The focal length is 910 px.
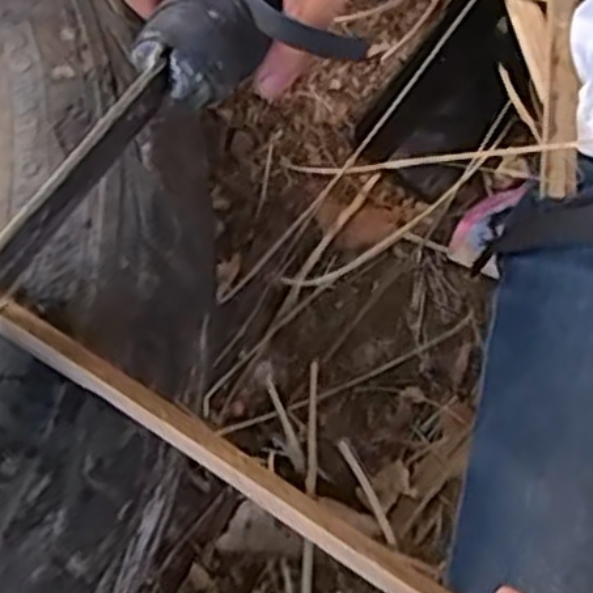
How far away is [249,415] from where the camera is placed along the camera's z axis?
53.4 cm

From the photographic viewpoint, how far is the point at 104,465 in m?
0.340

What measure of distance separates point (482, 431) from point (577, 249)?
0.094 meters

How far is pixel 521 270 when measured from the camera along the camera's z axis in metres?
0.443

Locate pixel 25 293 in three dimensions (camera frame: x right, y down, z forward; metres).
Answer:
(-0.100, -0.002, 0.335)

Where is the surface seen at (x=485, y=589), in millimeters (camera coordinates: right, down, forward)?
(75, 115, 391)

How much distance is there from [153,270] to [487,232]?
0.871 feet

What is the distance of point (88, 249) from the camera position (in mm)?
343

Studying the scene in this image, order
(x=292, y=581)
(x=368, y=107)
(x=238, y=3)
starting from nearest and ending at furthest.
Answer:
(x=238, y=3)
(x=292, y=581)
(x=368, y=107)

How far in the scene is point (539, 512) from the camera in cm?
38.4

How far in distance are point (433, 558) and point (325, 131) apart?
25.8 centimetres

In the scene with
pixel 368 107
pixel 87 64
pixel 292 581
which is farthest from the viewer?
pixel 368 107

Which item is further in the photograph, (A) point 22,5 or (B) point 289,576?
(B) point 289,576

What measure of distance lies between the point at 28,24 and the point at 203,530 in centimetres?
29.0

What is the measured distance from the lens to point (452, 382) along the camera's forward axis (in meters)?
0.542

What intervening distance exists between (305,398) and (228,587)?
107 mm

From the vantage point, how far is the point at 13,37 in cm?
36.2

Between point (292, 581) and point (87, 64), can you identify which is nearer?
point (87, 64)

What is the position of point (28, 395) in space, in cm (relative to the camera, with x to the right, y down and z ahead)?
(-9.5, 3.4, 32.9)

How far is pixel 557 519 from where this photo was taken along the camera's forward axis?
1.239 ft

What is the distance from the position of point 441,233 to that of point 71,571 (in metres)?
0.304

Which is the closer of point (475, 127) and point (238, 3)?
point (238, 3)

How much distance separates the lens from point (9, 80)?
0.358m
